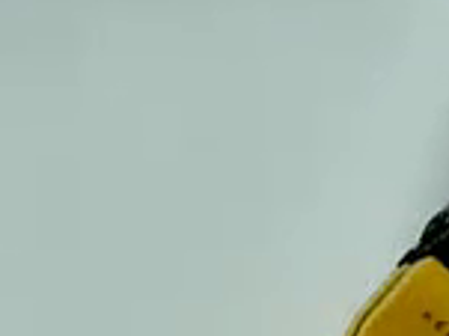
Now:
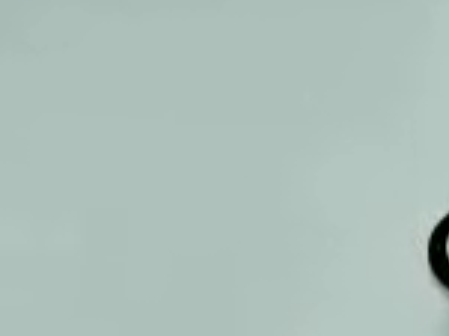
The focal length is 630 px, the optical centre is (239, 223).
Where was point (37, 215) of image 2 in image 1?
[9, 208]
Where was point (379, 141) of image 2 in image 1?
[366, 138]
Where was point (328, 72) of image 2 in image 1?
[311, 71]
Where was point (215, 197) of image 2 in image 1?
[198, 192]
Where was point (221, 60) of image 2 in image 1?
[200, 57]
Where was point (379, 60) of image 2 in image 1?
[362, 60]
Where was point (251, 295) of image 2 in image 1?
[239, 292]
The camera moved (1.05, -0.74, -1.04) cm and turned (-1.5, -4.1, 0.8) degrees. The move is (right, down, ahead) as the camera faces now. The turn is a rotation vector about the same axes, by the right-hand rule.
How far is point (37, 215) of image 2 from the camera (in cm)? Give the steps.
Match in image 1: (9, 208)
Lens distortion: too large to triangulate
Estimated depth ≈ 25.0 cm
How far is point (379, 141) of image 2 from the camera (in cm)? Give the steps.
Match in image 1: (366, 138)
Lens distortion: small
Without the rotation = (366, 138) rotated by (1.5, 4.1, -0.8) degrees = (413, 117)
Disparity in x = 413 − 379 = 34 px
Pixels from centre = 413 − 239 = 174 px
Depth = (focal length × move right − pixels from centre × move ahead) ÷ disparity = (630 × 1.05 − 174 × (-1.04)) ÷ 34 = (661.5 − (-180.96)) ÷ 34 = 842.46 ÷ 34 = 24.8 cm
